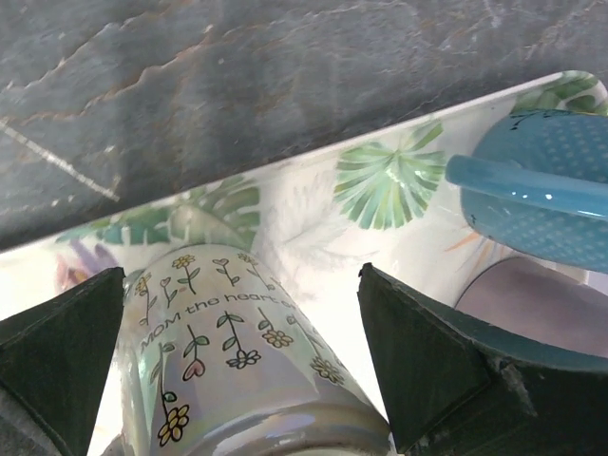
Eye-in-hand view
What's the horizontal offset of the tray located at x=351, y=204 from the tool tip in this view? Report lengths in centimeters. -> 6.0 right
Left or right: where is the blue mug located at x=553, y=176 relative to the jaws? -> right
For the handle located at x=600, y=201, what's the left/right correction for the gripper? Report lengths in centimeters. -> 14.9 right
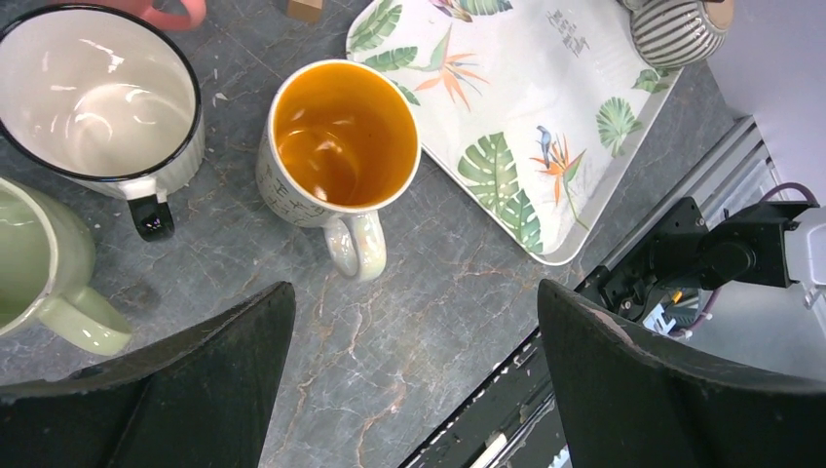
What's the horizontal offset of the green mug located at x=58, y=255 from the tool tip in this view? Report lengths in centimeters. -> 17.3 left
Left or right: where is the tray located at x=529, y=85 relative to the jaws? -> right
For the handle located at x=81, y=317, what's the left/right correction for the gripper? Report lengths in centimeters. -> 17.0 left
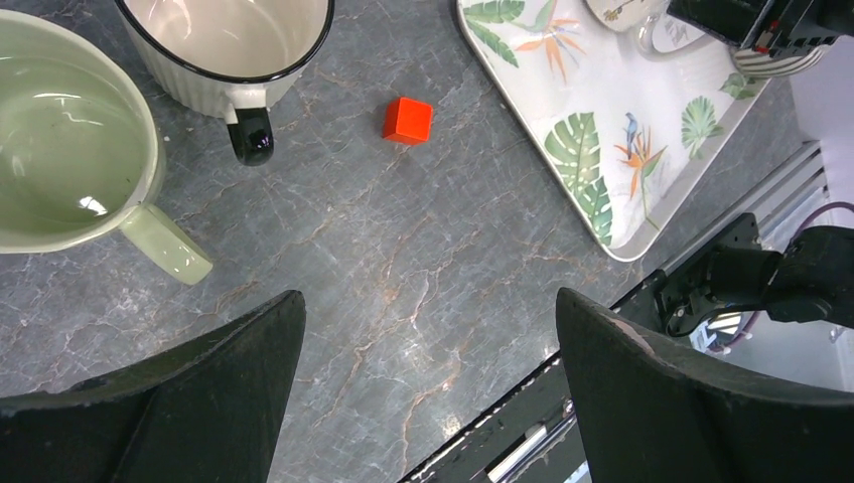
What's the horizontal offset of the mug located at x=81, y=148 from the tool tip in this view? Report lengths in centimeters. -> 18.8 left
Left or right: where is the handle located at x=152, y=231 relative to the jaws? -> left
